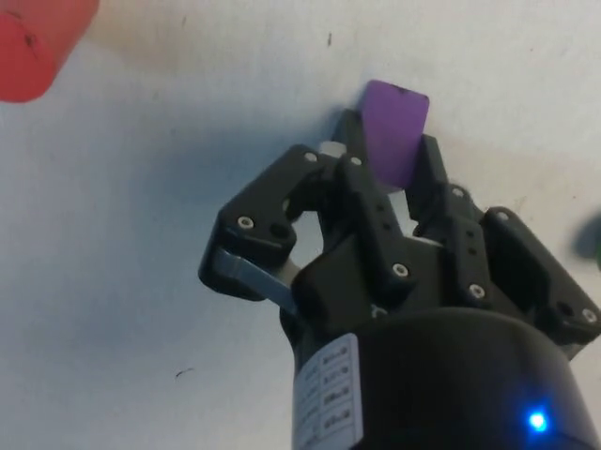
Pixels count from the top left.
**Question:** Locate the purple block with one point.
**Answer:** (x=395, y=130)

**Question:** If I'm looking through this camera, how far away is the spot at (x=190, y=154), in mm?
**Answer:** 268

